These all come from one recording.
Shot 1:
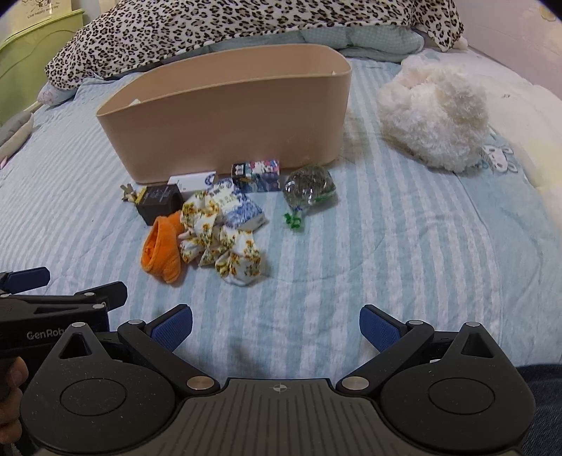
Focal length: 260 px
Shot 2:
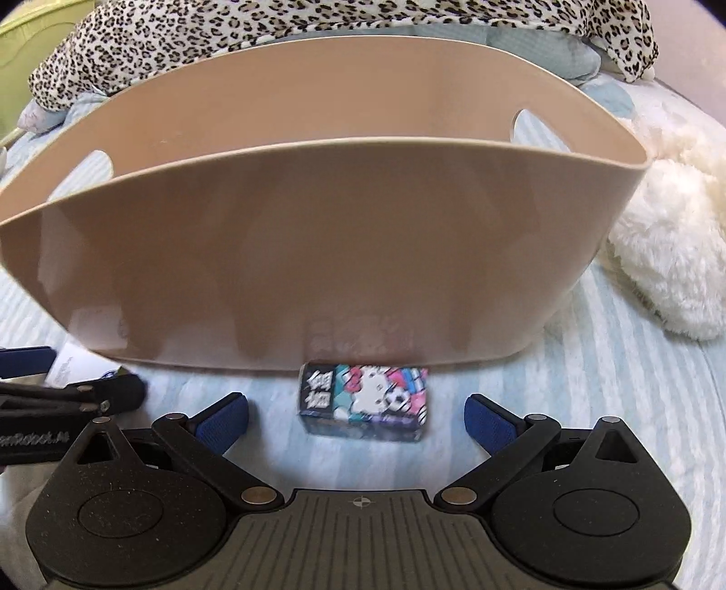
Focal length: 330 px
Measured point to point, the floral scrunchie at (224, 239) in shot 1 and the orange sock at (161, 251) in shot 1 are 5.7 centimeters apart.
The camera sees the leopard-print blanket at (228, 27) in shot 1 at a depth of 57.2 centimeters.
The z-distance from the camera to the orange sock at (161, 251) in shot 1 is 20.8 centimeters.
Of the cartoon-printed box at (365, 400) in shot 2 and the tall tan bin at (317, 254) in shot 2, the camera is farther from the cartoon-printed box.
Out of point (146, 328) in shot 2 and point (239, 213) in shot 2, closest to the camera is point (239, 213) in shot 2.
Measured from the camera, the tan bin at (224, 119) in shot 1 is 22.9 centimeters away.
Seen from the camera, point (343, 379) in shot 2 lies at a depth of 13.4 centimeters.
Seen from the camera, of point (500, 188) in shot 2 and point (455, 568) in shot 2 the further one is point (500, 188) in shot 2.
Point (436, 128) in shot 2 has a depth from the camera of 22.8 centimeters.
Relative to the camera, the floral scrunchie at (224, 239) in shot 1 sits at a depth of 20.5 centimeters.
